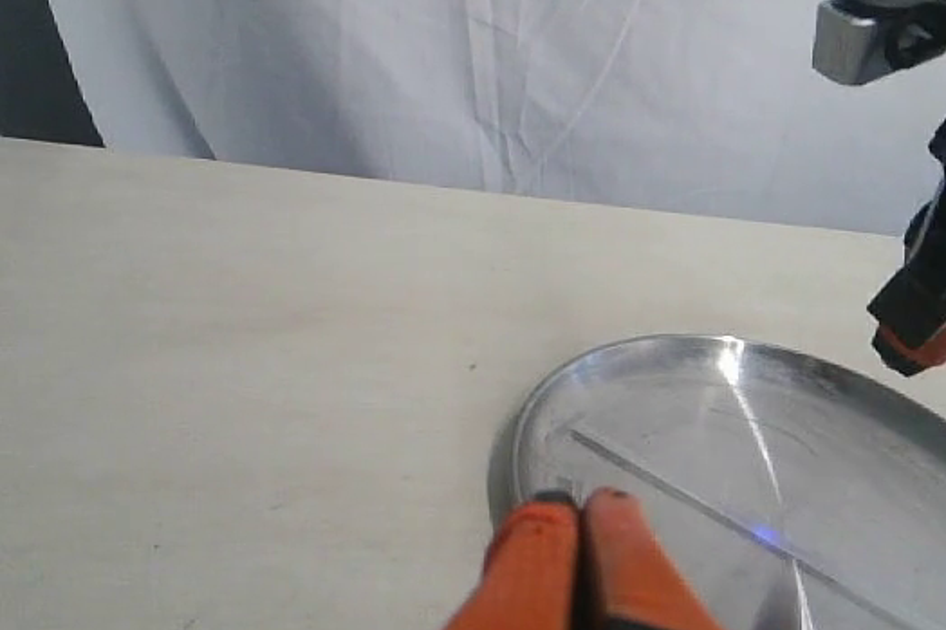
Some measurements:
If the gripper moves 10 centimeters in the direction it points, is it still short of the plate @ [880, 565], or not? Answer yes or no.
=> Yes.
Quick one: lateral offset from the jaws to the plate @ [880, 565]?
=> Right: 5.3 inches.
